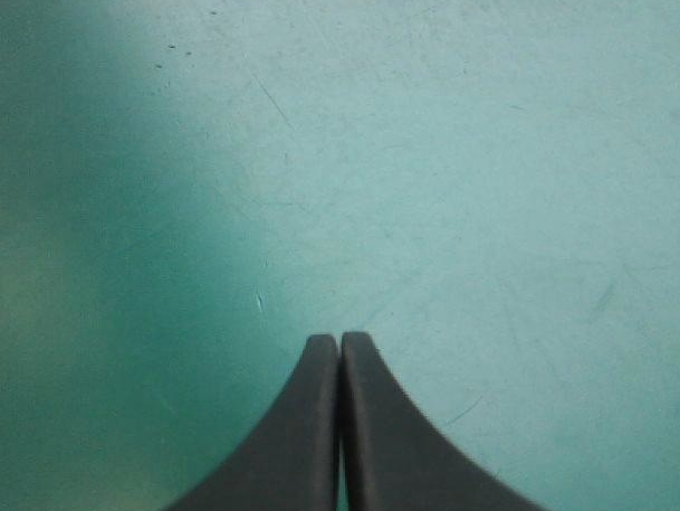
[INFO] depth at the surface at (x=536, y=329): 23 cm
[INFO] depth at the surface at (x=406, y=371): 23 cm
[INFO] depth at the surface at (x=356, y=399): 9 cm
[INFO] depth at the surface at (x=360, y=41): 28 cm
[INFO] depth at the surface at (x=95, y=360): 24 cm
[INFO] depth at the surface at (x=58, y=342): 24 cm
